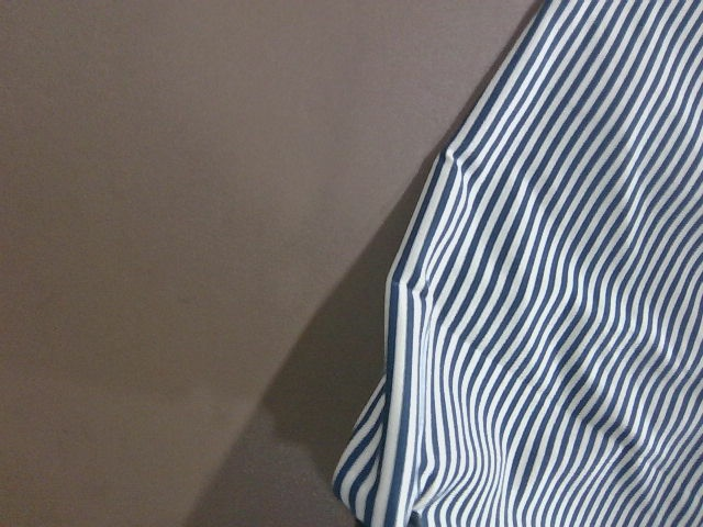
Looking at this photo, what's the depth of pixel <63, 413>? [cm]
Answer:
around 17.6 cm
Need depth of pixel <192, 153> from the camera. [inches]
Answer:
around 7.2 in
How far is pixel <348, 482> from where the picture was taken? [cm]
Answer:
around 19.0 cm
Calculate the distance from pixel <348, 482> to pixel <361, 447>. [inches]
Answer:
around 0.5 in
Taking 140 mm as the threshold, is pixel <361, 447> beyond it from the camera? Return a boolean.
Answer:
true
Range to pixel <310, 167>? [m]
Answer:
around 0.193 m
